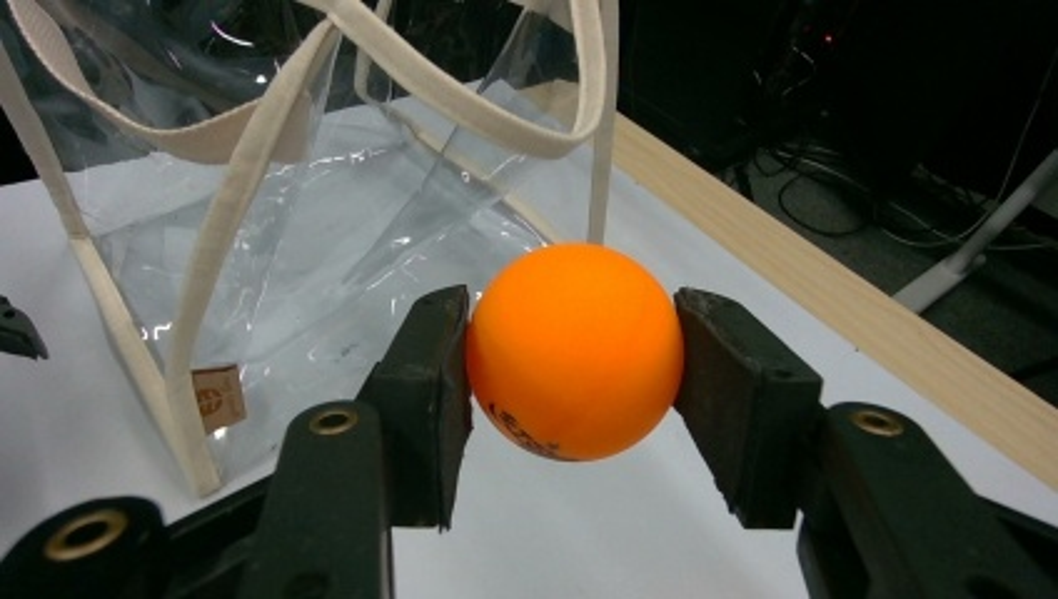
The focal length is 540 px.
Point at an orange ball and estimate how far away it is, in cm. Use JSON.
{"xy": [575, 340], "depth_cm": 7.3}
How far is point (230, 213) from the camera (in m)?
0.185
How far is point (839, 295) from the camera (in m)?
0.405
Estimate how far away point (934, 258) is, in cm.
146.3
